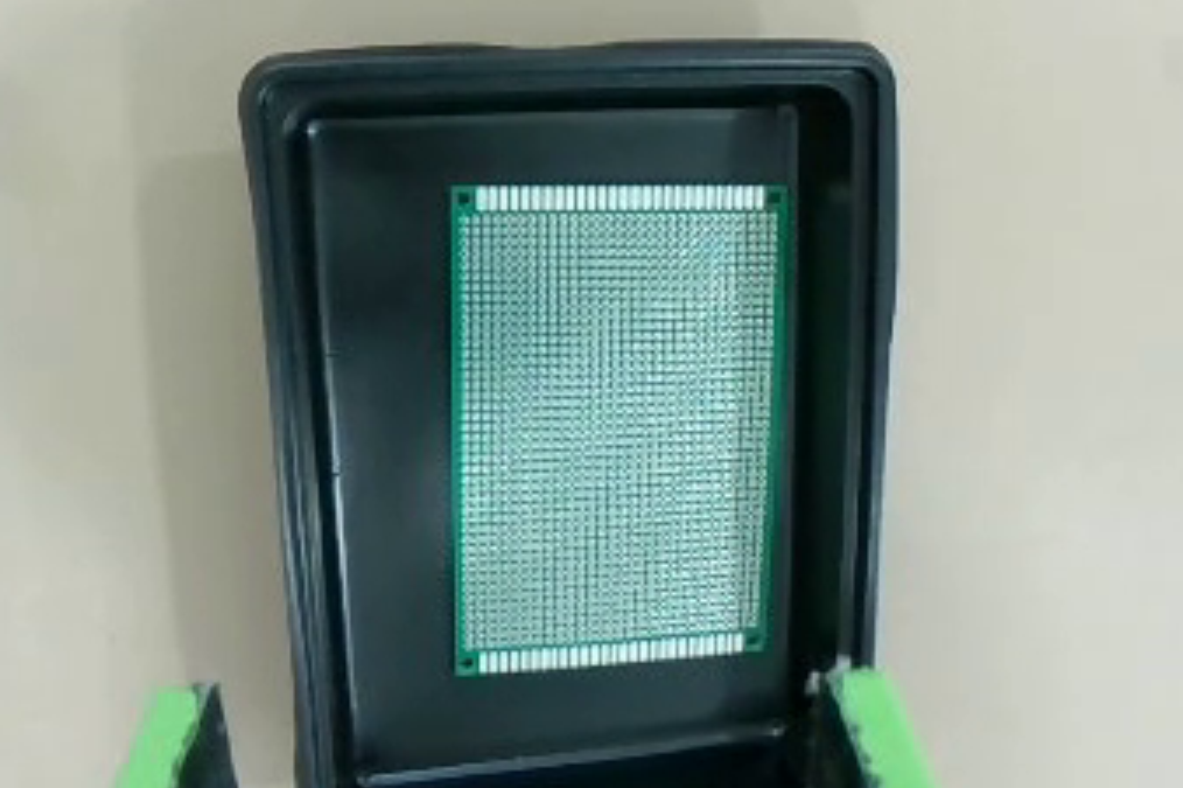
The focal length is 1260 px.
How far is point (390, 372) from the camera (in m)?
0.285
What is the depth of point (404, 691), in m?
0.302
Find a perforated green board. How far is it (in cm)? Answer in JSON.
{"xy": [617, 313], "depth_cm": 29.1}
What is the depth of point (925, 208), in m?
0.303
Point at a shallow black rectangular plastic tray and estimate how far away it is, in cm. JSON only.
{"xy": [432, 772], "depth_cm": 30.7}
